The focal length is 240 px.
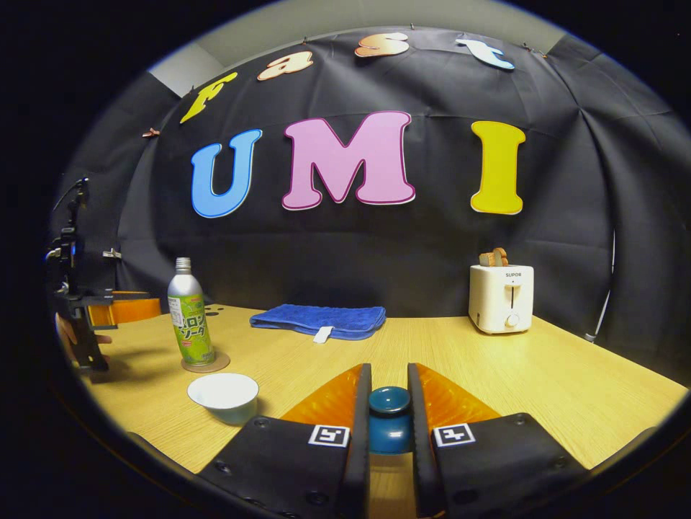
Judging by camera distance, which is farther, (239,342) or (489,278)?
(239,342)

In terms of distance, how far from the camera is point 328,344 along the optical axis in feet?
1.54

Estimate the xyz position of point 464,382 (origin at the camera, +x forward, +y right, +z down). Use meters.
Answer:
(0.250, 0.159, 0.199)

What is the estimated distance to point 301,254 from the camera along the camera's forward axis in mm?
696

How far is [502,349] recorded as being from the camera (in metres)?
0.32

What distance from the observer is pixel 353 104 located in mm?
554

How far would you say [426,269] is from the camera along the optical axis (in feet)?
2.00

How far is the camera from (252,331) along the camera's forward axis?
0.56 metres

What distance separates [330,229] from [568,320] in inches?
30.35

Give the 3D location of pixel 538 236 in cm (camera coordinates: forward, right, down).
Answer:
(47.1, 52.5, -8.1)

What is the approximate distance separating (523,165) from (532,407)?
64.5 cm

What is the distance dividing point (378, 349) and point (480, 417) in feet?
1.28

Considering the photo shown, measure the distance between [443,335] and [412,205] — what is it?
383mm

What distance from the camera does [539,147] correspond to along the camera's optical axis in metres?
0.41

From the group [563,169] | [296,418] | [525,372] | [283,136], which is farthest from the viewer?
[283,136]

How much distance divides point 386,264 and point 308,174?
14.69 inches

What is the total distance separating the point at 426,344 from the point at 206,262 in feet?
2.75

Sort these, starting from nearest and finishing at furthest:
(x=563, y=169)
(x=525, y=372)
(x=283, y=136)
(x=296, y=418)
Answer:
(x=296, y=418), (x=525, y=372), (x=563, y=169), (x=283, y=136)

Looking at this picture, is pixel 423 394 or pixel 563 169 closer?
pixel 423 394

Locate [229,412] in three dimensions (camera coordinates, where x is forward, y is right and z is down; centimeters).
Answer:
(14.6, -11.7, 15.3)

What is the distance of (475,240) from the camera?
0.56 meters

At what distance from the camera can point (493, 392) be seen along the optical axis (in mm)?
204

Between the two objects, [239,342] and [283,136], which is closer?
[239,342]
